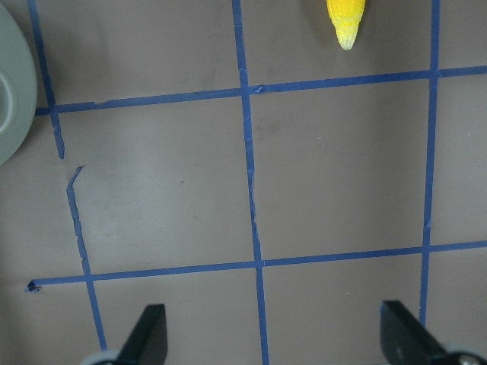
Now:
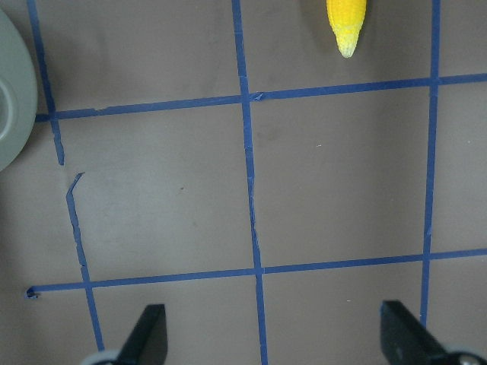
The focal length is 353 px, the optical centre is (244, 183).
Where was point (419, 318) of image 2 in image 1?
[418, 313]
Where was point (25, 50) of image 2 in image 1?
[24, 43]
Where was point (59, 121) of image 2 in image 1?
[59, 114]
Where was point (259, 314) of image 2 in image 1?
[260, 307]
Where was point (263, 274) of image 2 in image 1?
[263, 267]
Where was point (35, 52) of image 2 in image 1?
[34, 45]
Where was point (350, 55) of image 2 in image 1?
[349, 47]
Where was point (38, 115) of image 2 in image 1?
[38, 108]
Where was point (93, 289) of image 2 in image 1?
[94, 282]
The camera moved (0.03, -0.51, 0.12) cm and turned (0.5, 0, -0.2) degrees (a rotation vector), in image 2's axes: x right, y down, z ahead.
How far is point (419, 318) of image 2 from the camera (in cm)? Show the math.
Same point in image 1: (418, 313)
Lens distortion: small
Corrected for the turn = (418, 313) rotated by (-0.5, 0, 0.2) degrees = (418, 317)
Parallax in x = 418 - 419 = -1 px, too small to triangulate
Depth: about 52.0 cm
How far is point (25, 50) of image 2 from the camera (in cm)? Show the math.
Same point in image 1: (24, 43)
Lens distortion: small
Corrected for the turn = (24, 43) rotated by (-0.5, 0, 0.2) degrees = (25, 46)
Parallax in y = 46 - 50 = -4 px, too small to triangulate
Depth: about 40.3 cm
